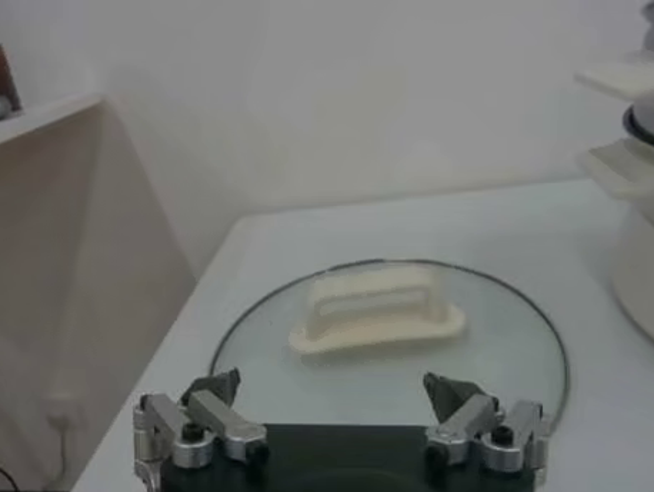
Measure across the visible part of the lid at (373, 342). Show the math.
Real size ≈ 28.9 cm
Endpoints: (222, 342), (561, 342)
Apparent size = 561 − 222 = 339 px
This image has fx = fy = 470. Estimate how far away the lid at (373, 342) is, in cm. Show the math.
Depth = focal length × real size / apparent size = 470 × 28.9 / 339 = 40.1 cm
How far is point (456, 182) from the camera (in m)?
0.64
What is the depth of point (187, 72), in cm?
61.9
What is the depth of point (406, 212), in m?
0.61
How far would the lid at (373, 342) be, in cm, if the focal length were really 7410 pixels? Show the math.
Depth = focal length × real size / apparent size = 7410 × 28.9 / 339 = 631.7 cm
